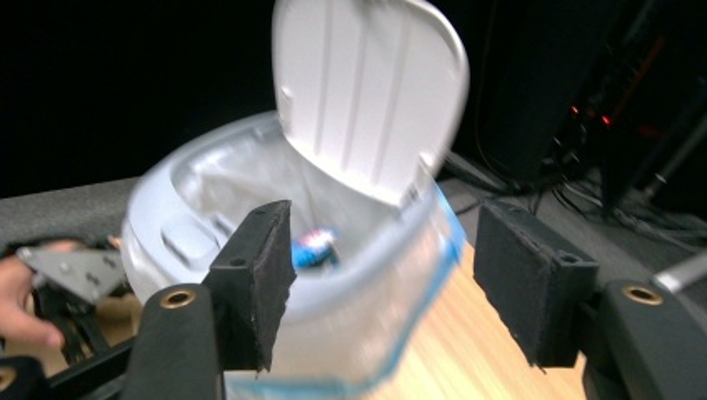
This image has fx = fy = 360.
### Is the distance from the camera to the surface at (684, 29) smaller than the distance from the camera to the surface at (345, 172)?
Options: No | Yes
No

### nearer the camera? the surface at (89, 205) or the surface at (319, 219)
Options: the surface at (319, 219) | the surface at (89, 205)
the surface at (319, 219)

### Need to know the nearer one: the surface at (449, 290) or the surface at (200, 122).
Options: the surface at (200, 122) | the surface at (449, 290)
the surface at (449, 290)

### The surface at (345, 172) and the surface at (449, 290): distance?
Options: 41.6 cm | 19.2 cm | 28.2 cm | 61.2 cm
28.2 cm

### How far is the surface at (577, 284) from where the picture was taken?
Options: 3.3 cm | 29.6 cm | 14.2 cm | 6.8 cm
6.8 cm

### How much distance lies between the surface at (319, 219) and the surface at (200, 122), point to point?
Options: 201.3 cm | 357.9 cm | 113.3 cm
113.3 cm

